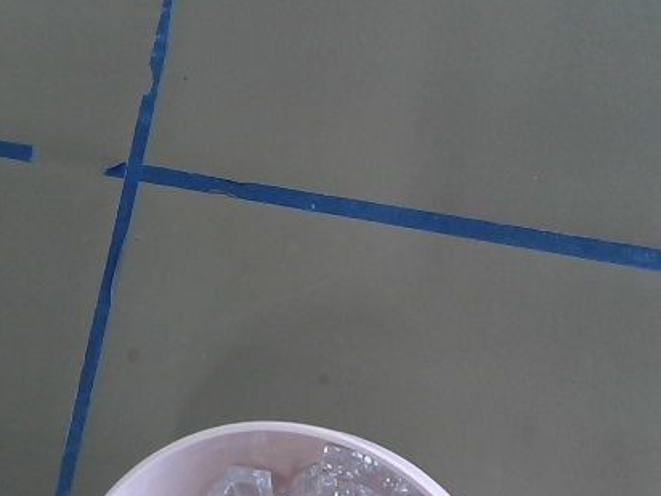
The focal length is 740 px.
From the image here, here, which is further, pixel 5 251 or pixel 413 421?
pixel 5 251

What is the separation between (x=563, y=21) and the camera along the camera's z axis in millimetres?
361

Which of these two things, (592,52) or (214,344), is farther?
(214,344)

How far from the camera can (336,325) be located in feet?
1.269

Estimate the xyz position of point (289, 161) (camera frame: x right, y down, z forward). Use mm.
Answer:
(-22, -47, 404)

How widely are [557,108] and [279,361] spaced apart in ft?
0.632

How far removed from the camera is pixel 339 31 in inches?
15.80

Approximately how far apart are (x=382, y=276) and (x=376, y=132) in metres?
0.076

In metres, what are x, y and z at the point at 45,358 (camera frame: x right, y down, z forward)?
(-0.165, 0.065, 0.445)

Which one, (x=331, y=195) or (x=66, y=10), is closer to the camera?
(x=331, y=195)

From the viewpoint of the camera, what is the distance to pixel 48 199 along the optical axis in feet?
1.492

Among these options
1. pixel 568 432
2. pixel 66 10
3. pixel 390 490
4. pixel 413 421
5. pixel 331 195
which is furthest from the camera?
pixel 66 10

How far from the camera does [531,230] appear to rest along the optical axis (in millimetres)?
358

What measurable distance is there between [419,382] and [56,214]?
23.9 cm

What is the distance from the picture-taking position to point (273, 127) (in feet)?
1.343

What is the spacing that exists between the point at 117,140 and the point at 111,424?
6.40 inches

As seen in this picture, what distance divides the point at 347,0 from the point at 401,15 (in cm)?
3.3

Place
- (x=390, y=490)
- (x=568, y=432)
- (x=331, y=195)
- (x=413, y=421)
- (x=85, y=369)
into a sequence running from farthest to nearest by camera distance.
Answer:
(x=85, y=369) > (x=331, y=195) > (x=413, y=421) > (x=568, y=432) > (x=390, y=490)

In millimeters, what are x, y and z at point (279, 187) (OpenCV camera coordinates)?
(-27, -33, 405)

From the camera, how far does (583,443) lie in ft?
1.118

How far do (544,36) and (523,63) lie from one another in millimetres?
17

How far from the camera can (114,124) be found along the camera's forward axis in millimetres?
444

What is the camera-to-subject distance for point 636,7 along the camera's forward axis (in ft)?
1.149
